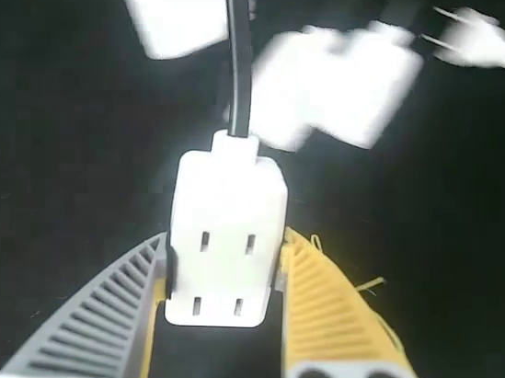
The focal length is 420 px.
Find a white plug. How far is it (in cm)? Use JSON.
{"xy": [472, 41], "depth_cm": 20.4}
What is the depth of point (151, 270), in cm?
11.0
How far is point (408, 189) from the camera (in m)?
0.230
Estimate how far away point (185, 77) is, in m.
0.212
